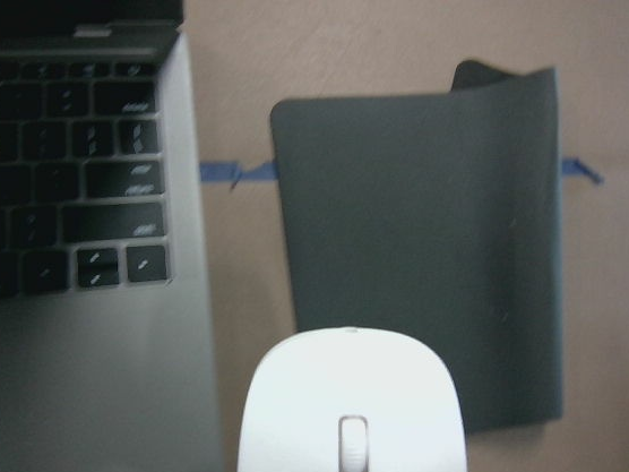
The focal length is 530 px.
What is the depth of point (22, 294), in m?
0.208
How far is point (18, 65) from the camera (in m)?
0.226
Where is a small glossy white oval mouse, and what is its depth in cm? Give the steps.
Location: (352, 457)
Edges: (241, 435), (463, 435)
Apparent span = 463 - 241 = 222 px
Real span ≈ 5.5 cm
Depth = focal length * real span / apparent span = 530 * 5.5 / 222 = 13.1 cm
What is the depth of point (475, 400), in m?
0.238
